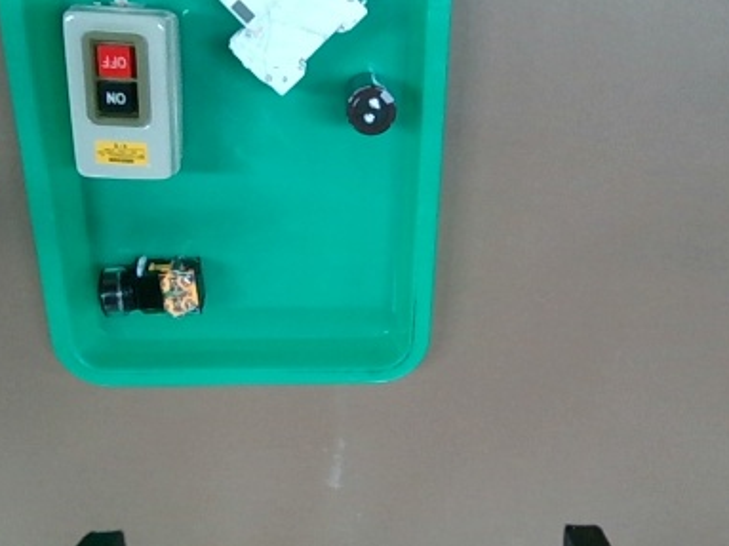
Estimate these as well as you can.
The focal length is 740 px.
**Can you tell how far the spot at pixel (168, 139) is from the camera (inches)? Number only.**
17.5

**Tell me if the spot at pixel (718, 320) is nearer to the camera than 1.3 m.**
Yes.

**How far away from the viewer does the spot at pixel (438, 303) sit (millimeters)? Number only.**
555

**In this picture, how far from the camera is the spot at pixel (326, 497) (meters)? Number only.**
0.627

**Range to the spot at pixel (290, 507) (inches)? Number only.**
24.7

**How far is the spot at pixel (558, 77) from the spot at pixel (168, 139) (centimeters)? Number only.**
25.7

